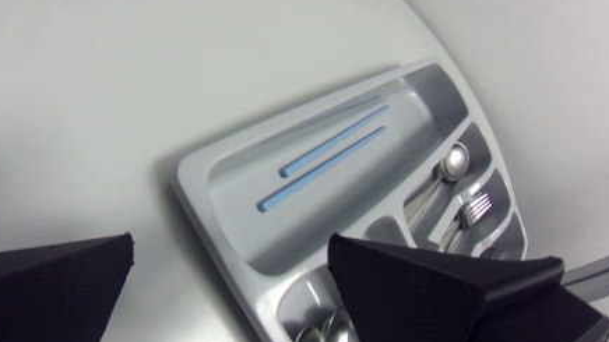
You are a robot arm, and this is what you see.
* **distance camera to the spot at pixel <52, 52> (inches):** 6
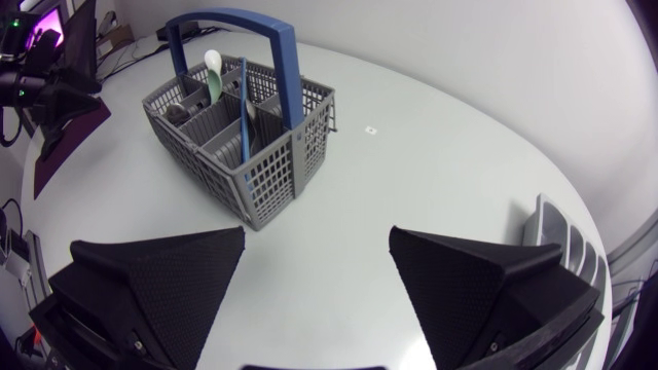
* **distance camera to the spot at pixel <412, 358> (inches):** 7
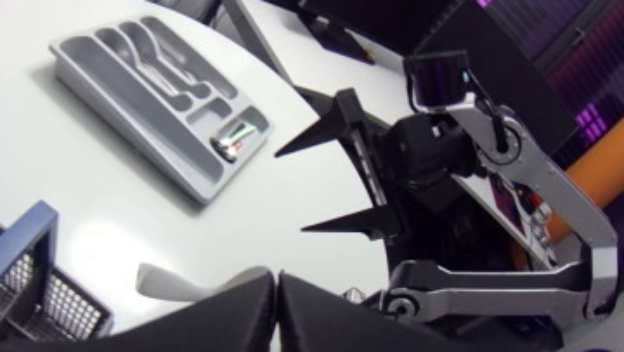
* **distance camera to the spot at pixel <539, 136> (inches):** 65
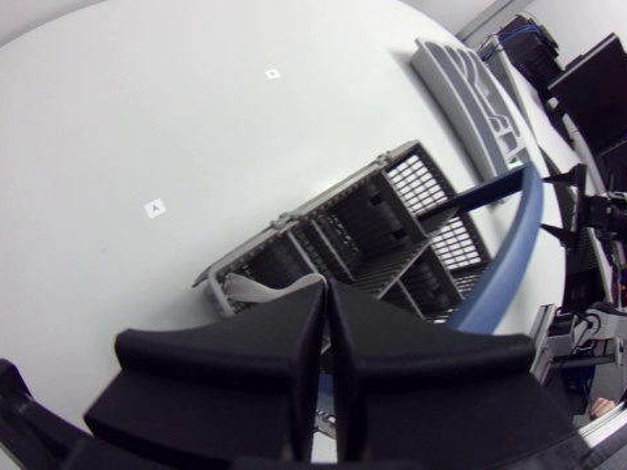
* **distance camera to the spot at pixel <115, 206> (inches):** 9
